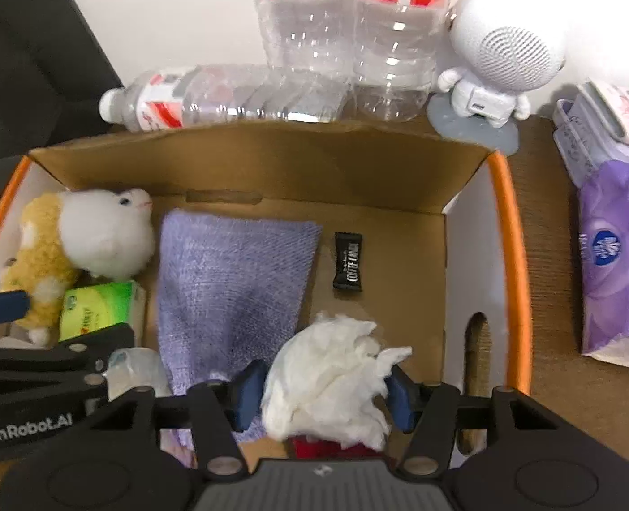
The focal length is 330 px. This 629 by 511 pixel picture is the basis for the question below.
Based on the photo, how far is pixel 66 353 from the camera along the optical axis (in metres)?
0.093

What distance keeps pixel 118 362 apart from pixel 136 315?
0.060 meters

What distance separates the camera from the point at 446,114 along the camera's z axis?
9.46 inches

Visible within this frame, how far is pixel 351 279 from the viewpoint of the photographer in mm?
191

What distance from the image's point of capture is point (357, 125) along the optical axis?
15.5 centimetres

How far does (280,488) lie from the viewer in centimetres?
4.7

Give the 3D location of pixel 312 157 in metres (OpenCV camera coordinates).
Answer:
(-0.001, -0.053, 0.177)

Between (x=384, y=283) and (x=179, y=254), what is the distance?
0.392ft

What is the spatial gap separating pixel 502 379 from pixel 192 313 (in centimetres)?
14.6

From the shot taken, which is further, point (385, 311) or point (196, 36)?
point (196, 36)

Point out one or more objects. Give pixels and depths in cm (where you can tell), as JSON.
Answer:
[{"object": "crumpled white tissue", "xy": [328, 379], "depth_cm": 11.9}, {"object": "water bottle", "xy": [216, 96]}, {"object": "purple tissue pack", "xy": [628, 258]}, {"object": "wooden table", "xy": [548, 235], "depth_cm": 20.1}, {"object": "white astronaut speaker", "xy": [498, 65], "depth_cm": 16.3}, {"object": "black candy sachet", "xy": [348, 260], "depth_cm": 19.5}]

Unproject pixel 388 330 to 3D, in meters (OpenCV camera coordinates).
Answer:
(0.042, 0.042, 0.182)

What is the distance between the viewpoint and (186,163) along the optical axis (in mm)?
190

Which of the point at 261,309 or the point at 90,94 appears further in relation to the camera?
the point at 90,94

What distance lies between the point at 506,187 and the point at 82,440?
17.7 cm

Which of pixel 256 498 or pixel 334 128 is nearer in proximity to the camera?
pixel 256 498

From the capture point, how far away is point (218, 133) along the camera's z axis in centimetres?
16.6

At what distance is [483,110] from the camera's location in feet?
0.702
